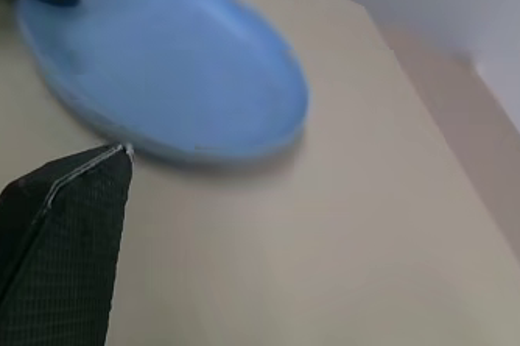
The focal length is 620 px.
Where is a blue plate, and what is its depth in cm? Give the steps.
Position in the image: (164, 63)
Opposite edges: (18, 2), (305, 117)
Size in pixels = sqrt((305 - 18)**2 + (117 - 2)**2) = 309 px
True size ~ 19.9 cm
Depth = focal length * true size / size in pixels = 620 * 19.9 / 309 = 39.9 cm
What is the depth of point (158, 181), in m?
0.343
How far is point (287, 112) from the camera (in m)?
0.441
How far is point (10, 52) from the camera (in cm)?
34.9
